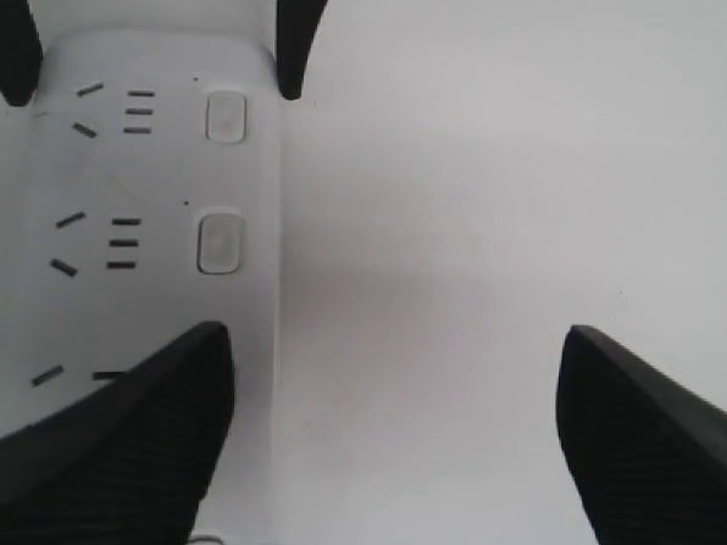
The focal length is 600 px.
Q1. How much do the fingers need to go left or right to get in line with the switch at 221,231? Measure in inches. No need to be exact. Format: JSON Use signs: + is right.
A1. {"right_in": -2}

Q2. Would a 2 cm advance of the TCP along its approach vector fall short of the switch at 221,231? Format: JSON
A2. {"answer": true}

